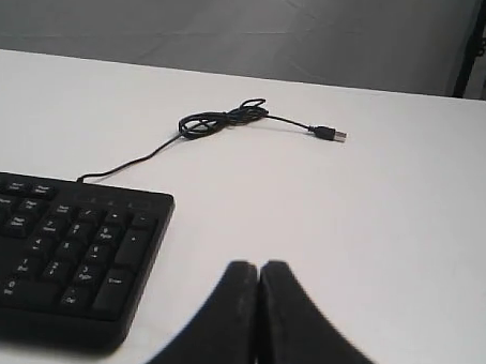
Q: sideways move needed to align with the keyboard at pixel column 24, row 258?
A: 0.142 m left
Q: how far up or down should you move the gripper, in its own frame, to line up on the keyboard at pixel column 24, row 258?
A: 0.090 m down
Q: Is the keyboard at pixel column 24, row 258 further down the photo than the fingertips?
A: no
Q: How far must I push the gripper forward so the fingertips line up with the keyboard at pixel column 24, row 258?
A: 0.196 m
